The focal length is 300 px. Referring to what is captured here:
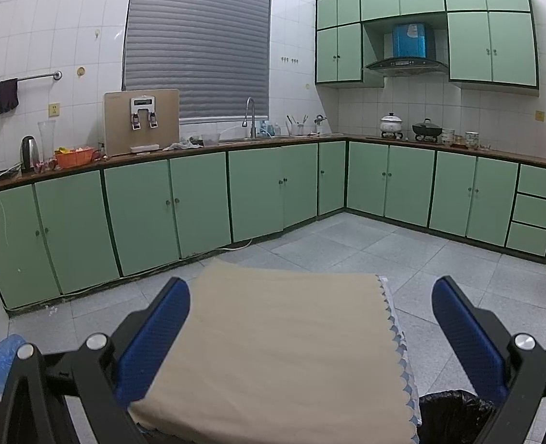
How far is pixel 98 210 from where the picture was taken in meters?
1.533

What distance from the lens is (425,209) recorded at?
2.357 m

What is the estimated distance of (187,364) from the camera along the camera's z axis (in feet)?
1.812

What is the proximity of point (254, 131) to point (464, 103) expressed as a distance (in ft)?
6.711

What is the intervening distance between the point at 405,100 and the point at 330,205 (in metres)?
1.386

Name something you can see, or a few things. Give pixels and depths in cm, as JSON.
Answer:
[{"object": "beige cloth", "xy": [281, 365], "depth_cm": 55.1}]

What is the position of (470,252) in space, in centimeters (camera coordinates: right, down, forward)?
(155.0, 27.5, 197.8)

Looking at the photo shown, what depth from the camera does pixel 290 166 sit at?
7.901 feet

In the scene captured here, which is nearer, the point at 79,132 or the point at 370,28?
the point at 79,132

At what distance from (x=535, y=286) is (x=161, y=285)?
246.8 centimetres

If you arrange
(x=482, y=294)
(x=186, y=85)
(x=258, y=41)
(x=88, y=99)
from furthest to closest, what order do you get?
(x=258, y=41), (x=186, y=85), (x=88, y=99), (x=482, y=294)

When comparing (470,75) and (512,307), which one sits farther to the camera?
(470,75)

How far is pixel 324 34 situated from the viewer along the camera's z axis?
2787 millimetres

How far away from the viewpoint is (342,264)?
202.6cm

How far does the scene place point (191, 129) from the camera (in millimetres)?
2321

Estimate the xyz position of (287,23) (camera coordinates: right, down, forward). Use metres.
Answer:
(0.089, -2.067, 2.624)

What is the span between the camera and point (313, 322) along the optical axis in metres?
0.675

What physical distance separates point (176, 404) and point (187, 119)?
7.302 feet
